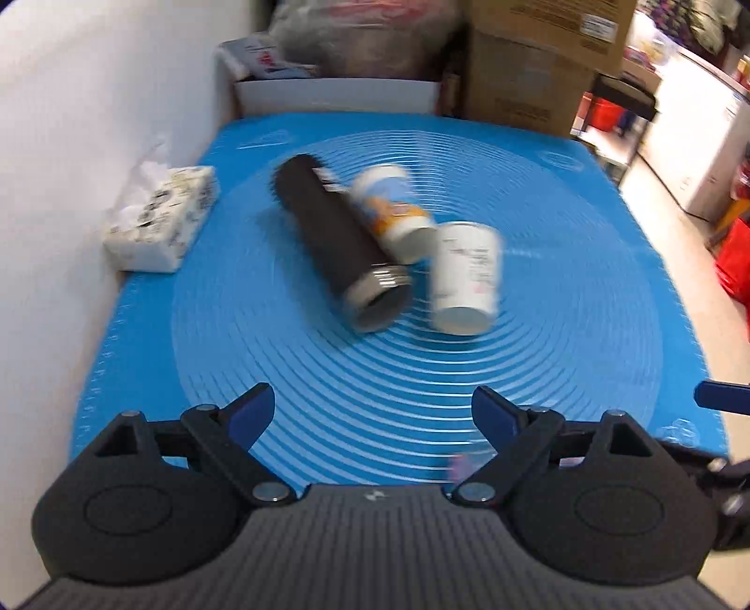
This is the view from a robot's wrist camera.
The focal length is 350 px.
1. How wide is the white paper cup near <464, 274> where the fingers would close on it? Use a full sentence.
The real-world width of the white paper cup near <464, 274> is close to 57 millimetres.
